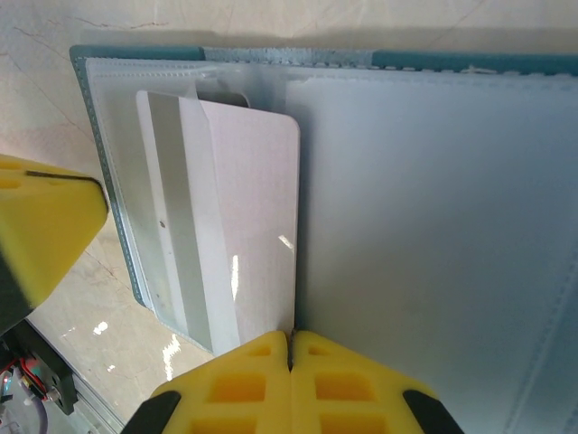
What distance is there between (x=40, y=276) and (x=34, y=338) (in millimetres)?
260

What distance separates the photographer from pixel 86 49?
0.12 meters

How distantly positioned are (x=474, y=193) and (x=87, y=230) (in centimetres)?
11.5

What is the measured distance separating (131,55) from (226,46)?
3.8cm

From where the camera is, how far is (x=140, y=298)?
0.491 ft

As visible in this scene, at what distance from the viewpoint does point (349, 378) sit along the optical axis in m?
0.07

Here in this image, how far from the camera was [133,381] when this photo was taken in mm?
213

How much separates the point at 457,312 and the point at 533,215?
0.082ft

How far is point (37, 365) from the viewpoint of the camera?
30.9 centimetres

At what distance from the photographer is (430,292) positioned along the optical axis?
0.241ft

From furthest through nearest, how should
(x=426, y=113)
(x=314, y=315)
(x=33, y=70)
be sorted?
(x=33, y=70) → (x=314, y=315) → (x=426, y=113)

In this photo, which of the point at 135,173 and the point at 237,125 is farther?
the point at 135,173

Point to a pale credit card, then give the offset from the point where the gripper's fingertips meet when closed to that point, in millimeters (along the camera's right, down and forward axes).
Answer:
(239, 217), offset (-13, -35, -5)

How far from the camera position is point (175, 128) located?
89mm

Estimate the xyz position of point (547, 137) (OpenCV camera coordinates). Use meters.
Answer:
(0.040, -0.012, 0.053)

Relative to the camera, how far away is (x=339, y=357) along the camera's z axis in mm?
74

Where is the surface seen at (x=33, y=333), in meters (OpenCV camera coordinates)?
(-0.217, 0.100, 0.304)

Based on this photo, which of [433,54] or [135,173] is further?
[135,173]
